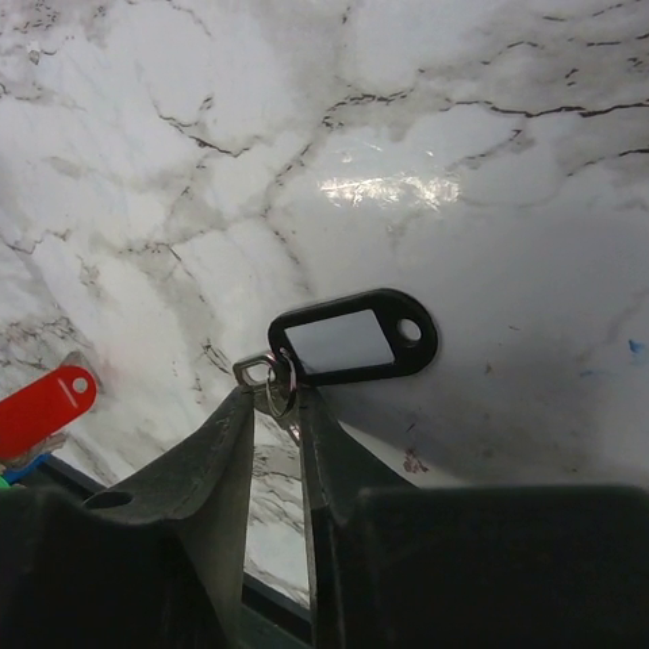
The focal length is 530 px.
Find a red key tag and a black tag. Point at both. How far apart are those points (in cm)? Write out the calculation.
Red key tag: at (52, 402), depth ≈ 20.7 cm
Black tag: at (376, 334), depth ≈ 12.3 cm
Gap across the image ≈ 11.8 cm
Depth gap = 20.7 − 12.3 = 8.4 cm
Total distance = √(gap across the image² + depth gap²) = √(11.8² + 8.4²) = 14.5 cm
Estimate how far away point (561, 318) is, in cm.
9.8
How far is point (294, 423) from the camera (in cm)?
15.7
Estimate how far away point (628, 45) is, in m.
0.073
